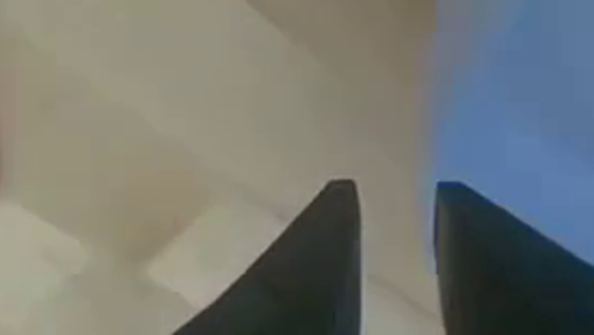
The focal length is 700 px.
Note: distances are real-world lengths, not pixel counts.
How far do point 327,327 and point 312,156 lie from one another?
14.0cm

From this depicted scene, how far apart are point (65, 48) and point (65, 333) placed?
0.104 m

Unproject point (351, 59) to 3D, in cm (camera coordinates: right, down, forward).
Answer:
(1.5, -3.0, 19.2)

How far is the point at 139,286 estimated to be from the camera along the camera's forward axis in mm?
231

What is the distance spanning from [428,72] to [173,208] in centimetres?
8.6

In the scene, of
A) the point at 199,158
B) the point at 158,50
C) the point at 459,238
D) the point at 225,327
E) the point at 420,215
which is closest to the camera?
the point at 225,327

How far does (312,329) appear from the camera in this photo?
6.8 cm

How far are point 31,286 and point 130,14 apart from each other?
0.322 ft

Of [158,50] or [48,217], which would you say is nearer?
[158,50]

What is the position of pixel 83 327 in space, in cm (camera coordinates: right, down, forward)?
(-7.0, 5.2, 23.9)

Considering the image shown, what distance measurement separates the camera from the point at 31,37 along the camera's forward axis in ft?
0.587

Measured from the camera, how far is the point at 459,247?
0.298ft

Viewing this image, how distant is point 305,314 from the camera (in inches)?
2.71

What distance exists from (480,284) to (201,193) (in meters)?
0.139

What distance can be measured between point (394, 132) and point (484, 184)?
0.033m

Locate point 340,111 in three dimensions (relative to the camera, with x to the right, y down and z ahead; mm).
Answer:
(13, -16, 202)

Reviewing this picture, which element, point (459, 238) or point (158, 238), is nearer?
point (459, 238)

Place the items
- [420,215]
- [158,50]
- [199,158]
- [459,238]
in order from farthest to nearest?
1. [420,215]
2. [199,158]
3. [158,50]
4. [459,238]

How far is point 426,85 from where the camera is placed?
200 millimetres

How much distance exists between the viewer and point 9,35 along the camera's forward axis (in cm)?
17.8

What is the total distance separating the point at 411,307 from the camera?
25.2 centimetres

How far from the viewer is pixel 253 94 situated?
19.5 centimetres

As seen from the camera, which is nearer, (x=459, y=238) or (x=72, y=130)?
(x=459, y=238)
